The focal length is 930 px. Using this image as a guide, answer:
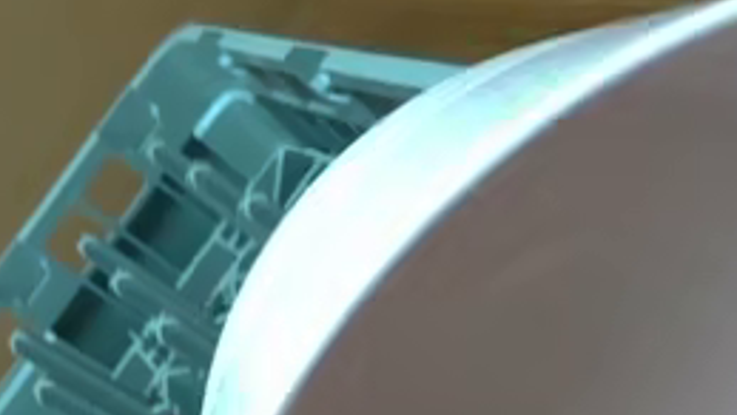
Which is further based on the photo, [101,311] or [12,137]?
[12,137]

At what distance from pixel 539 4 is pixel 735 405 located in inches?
13.38

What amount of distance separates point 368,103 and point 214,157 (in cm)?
15.7

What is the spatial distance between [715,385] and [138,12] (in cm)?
52.1

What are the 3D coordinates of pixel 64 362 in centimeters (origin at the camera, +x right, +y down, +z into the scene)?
(-13.8, 7.1, 40.5)

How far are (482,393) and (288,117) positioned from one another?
0.33 metres

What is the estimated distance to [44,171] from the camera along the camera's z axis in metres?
0.58

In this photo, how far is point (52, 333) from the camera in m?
0.44

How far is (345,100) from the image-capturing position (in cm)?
34.1

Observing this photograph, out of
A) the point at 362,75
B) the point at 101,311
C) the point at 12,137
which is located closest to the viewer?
the point at 362,75

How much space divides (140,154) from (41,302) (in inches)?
3.46

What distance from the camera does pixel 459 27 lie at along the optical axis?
1.573 ft

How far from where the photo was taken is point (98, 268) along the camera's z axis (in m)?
0.45

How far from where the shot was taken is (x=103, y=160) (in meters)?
0.44

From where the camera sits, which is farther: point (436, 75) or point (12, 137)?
point (12, 137)

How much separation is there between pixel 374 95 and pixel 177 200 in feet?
0.60

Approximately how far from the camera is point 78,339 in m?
0.45

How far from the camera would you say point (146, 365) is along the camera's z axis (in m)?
0.45

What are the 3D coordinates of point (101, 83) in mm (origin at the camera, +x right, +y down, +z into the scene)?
(-175, -81, 584)

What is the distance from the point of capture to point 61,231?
43.7 centimetres

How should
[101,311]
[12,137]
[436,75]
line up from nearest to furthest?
1. [436,75]
2. [101,311]
3. [12,137]

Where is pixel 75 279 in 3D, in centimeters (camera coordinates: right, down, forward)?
(-14.5, 3.6, 44.1)
